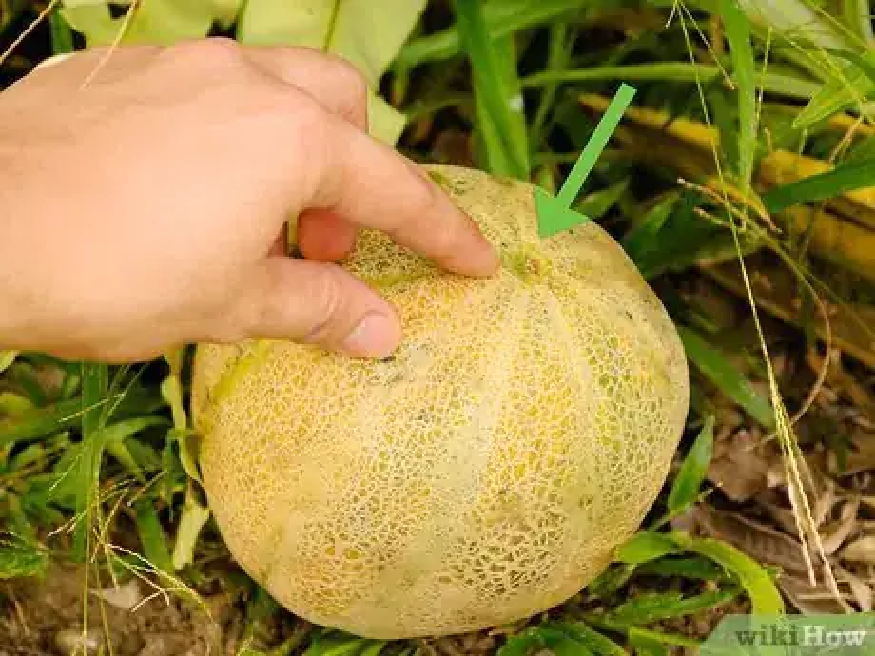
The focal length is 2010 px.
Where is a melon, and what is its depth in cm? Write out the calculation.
Position in the image: (451, 432)
Edges: (231, 550), (668, 318)
Size in the image = √((668 - 231)² + (550 - 318)²) = 495 px
Physical size ≈ 16.0 cm
Distance from the camera = focal length · physical size / size in the image = 2010 · 16.0 / 495 = 65.0 cm
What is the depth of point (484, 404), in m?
0.634
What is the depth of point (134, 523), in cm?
76.9
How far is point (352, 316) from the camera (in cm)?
61.4
